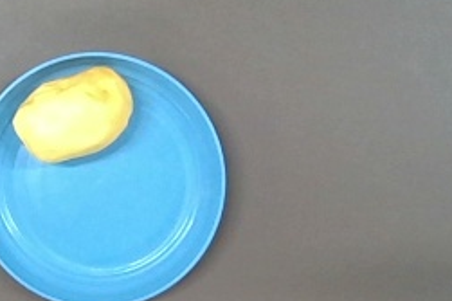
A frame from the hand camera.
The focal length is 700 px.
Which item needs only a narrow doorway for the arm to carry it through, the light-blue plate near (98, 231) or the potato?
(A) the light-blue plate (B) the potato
B
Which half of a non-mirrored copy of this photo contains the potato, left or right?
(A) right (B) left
B
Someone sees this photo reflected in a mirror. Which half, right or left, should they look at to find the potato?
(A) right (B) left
A
